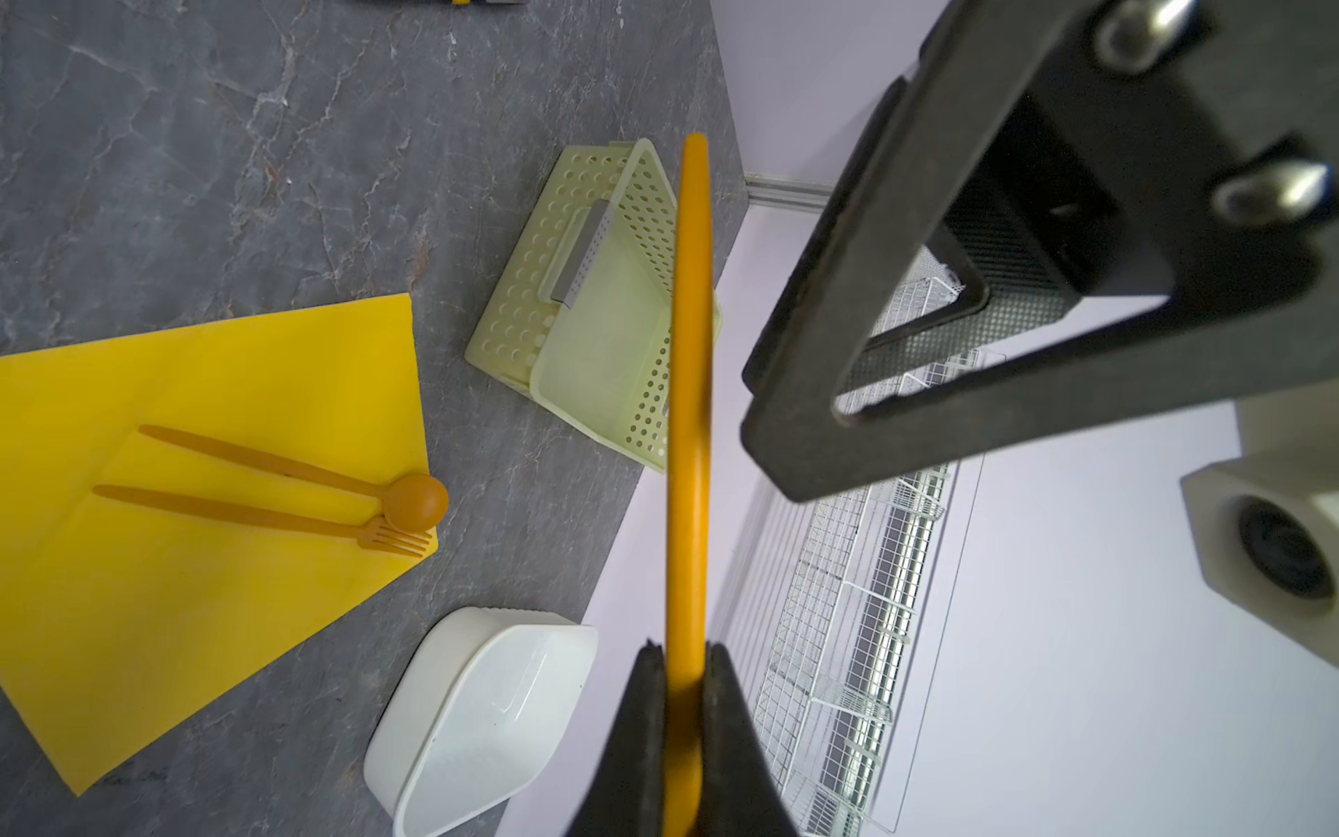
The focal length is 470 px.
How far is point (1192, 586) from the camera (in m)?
0.54
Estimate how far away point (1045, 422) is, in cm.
6.6
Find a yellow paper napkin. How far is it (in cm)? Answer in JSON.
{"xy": [145, 616], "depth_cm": 23.3}
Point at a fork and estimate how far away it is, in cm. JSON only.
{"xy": [391, 538], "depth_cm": 34.3}
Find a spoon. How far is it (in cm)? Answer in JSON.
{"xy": [413, 501], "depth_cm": 33.9}
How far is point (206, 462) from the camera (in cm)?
23.8
